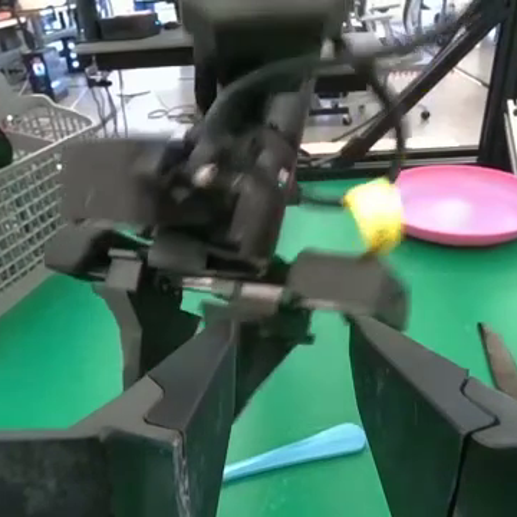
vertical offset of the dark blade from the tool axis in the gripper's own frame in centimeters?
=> down: 13.7
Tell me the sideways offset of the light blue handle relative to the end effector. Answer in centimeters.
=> right: 4.5
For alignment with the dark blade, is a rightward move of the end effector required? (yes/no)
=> yes
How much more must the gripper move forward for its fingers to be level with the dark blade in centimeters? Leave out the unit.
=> 19.8
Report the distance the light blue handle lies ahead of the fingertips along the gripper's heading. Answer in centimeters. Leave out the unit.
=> 15.4
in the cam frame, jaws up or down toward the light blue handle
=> down
